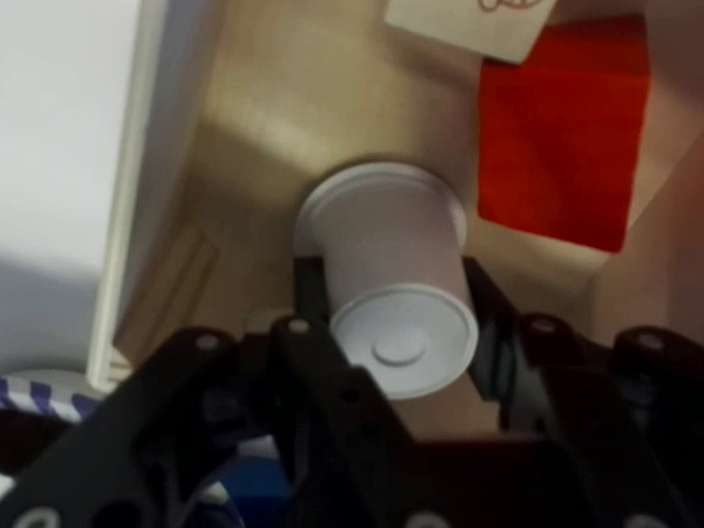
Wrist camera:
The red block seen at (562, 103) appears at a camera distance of 13.4 centimetres.
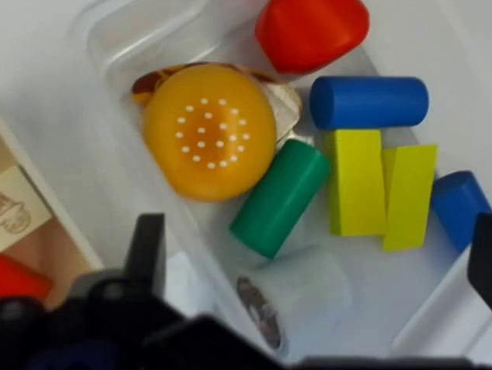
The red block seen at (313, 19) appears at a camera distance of 29.0 centimetres.
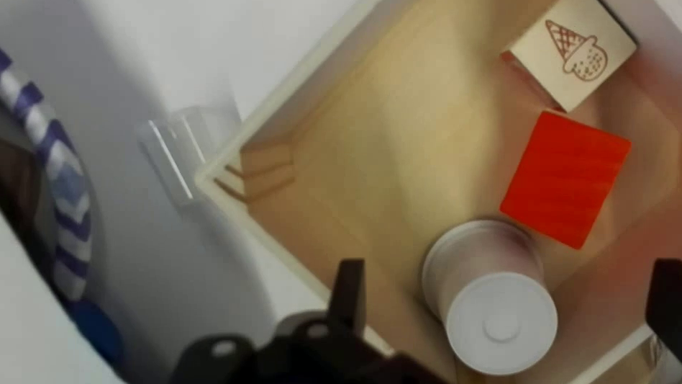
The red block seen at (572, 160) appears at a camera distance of 18.0 centimetres.
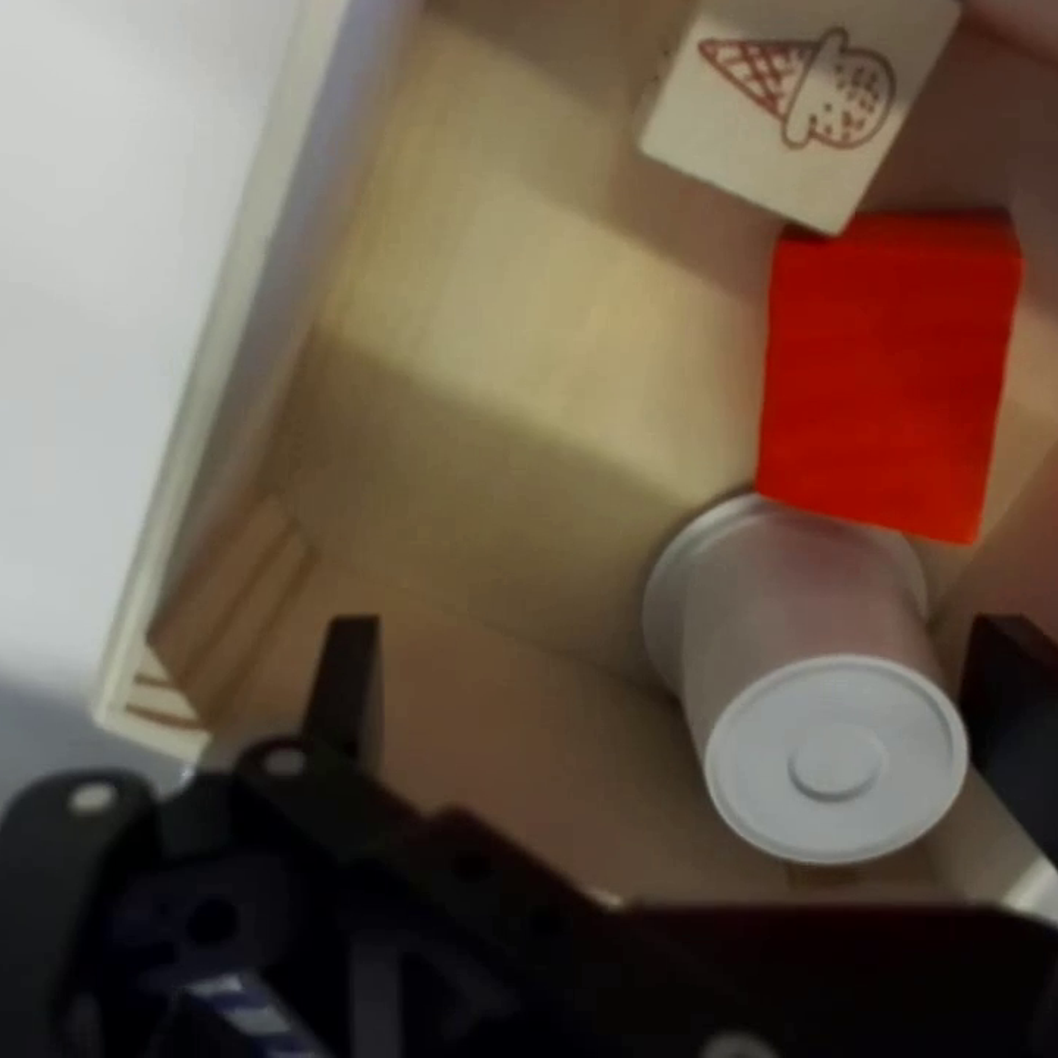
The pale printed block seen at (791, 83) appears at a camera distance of 13.9 centimetres.
